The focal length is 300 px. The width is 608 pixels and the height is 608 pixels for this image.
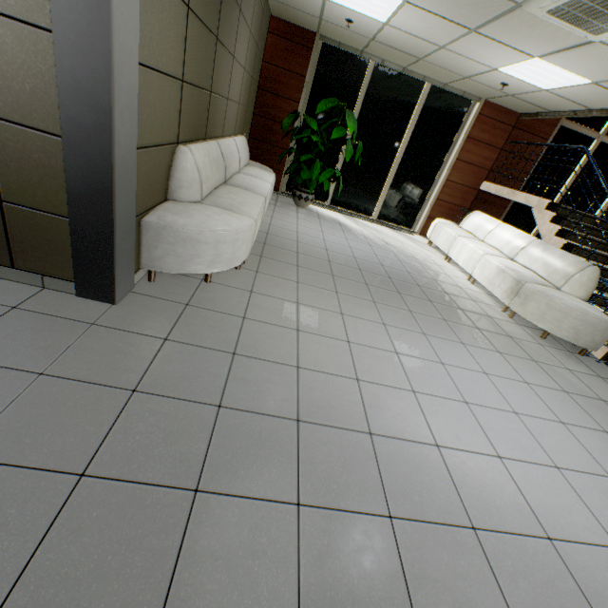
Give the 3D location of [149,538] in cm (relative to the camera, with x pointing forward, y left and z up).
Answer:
(124, 63, -95)

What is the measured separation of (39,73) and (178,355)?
1.78 meters

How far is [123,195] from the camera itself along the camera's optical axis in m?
2.06

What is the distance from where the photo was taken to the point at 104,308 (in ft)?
7.59

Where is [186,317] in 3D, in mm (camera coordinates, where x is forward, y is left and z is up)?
(2496, 963, -113)

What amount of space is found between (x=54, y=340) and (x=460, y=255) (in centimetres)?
659

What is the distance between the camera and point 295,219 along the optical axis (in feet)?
20.0

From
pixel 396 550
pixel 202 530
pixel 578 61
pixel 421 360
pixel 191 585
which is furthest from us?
pixel 578 61

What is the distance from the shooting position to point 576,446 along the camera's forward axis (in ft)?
8.31

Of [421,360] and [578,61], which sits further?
[578,61]

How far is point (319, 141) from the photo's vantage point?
6.43 meters

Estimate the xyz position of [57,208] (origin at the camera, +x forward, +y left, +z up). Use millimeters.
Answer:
(2031, 1647, 638)

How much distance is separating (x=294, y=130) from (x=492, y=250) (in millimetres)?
4800

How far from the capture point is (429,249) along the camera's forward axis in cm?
736

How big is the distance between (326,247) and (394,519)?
13.5ft

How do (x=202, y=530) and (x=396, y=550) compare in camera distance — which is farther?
(x=396, y=550)

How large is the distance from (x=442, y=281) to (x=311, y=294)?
304 cm

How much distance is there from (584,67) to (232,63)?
4711 mm

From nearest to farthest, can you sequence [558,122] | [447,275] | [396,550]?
[396,550] < [447,275] < [558,122]

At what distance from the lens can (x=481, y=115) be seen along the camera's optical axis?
7.13 m

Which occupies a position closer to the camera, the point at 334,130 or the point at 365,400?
the point at 365,400

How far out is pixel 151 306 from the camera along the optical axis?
2.49m

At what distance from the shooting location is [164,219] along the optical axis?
254 cm
